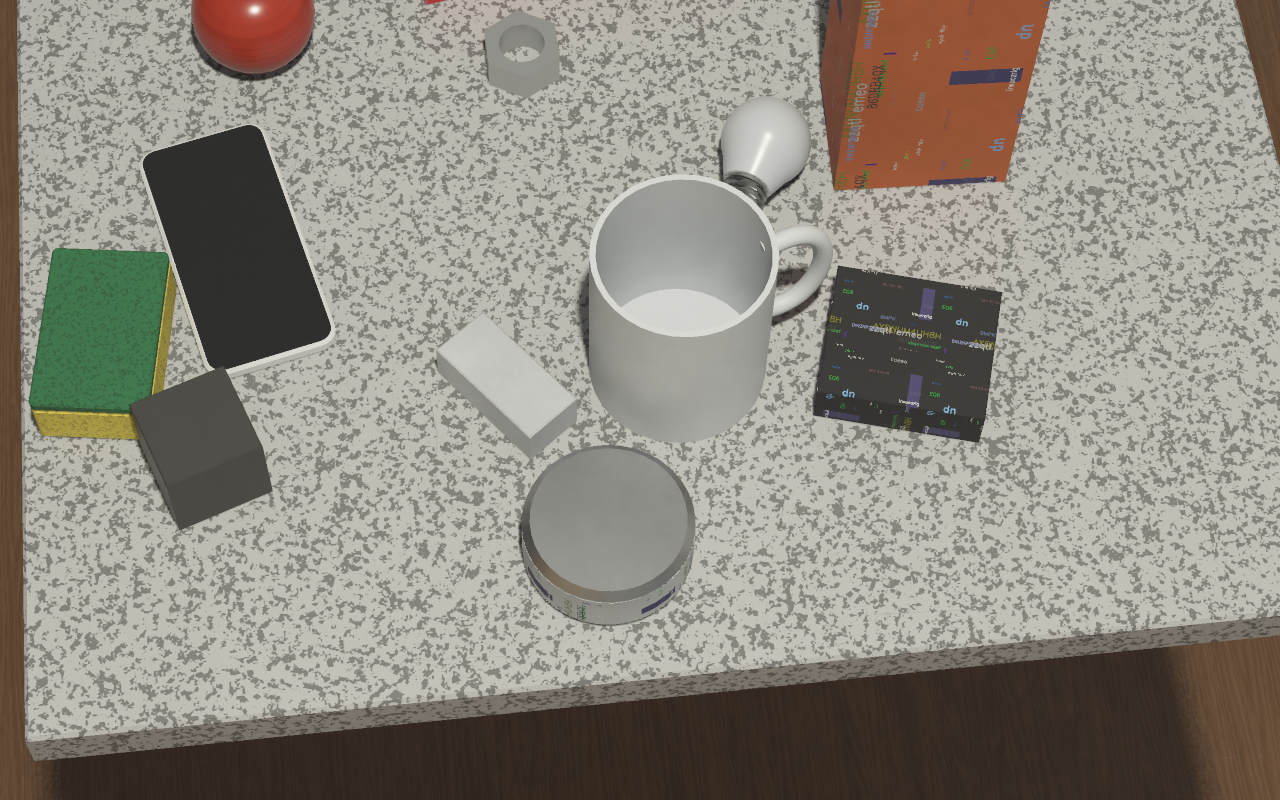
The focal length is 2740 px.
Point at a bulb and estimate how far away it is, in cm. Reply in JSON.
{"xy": [764, 146], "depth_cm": 142.4}
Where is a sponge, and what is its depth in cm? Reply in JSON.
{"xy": [101, 340], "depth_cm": 137.1}
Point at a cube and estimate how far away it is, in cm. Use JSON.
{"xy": [201, 447], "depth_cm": 132.7}
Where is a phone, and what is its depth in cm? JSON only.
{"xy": [237, 251], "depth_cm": 142.8}
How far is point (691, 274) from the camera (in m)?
1.413
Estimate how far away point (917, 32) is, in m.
1.338
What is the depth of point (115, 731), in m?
1.312
